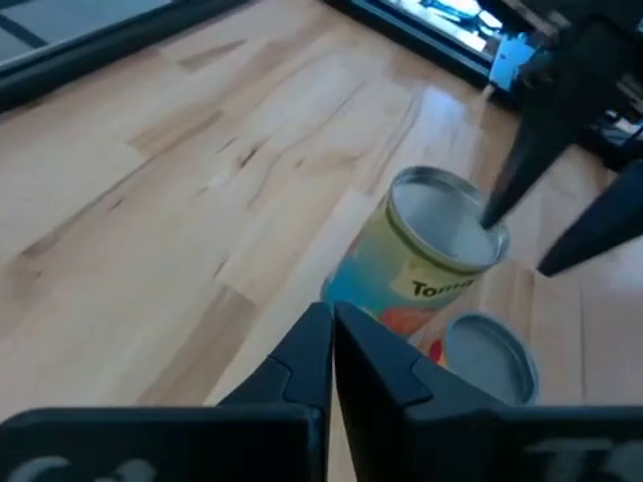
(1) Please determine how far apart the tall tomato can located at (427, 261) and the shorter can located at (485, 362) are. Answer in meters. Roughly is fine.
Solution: 0.10
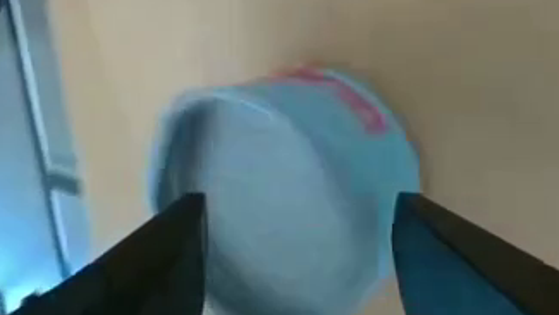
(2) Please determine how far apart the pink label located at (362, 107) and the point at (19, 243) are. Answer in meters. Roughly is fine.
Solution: 2.46
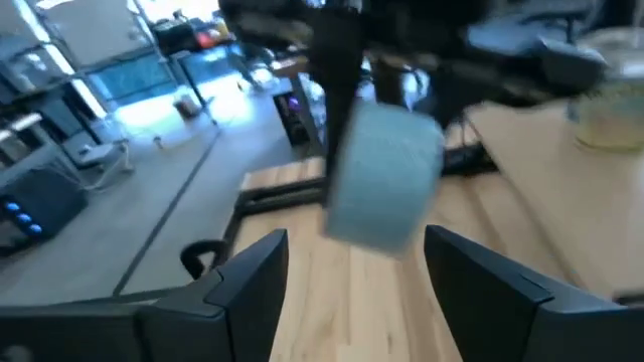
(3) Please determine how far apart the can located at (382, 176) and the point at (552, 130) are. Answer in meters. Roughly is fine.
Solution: 0.44
